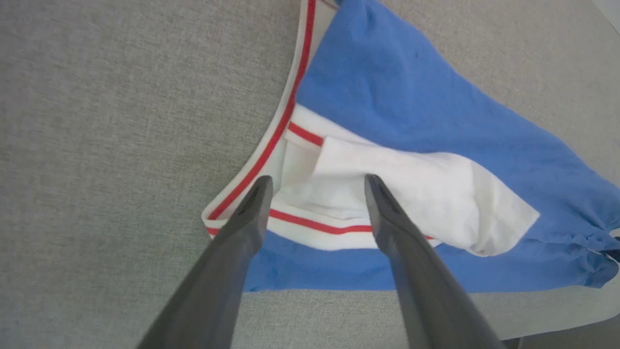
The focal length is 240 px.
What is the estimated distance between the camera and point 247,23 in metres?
0.129

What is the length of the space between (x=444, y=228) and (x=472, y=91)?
0.107 meters

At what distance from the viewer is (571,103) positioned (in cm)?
23.7

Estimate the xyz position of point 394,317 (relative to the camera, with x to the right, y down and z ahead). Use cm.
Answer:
(6.9, 12.4, 18.6)

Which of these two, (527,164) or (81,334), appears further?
(527,164)

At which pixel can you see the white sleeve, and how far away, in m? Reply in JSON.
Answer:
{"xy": [411, 193], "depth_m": 0.128}

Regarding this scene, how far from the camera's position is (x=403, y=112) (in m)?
0.133

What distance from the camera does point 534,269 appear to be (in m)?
0.221

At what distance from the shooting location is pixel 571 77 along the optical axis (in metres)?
0.239

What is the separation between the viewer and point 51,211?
0.354 feet

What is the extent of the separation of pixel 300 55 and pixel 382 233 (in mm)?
109

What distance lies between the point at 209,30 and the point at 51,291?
158 millimetres

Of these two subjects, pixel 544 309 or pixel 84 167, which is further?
pixel 544 309

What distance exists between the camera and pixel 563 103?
0.757ft

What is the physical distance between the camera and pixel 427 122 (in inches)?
5.93

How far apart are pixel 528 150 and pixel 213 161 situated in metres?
0.252

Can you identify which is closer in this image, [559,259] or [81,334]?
[81,334]

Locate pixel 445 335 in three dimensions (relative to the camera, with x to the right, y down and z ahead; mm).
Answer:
(30, 38, 50)
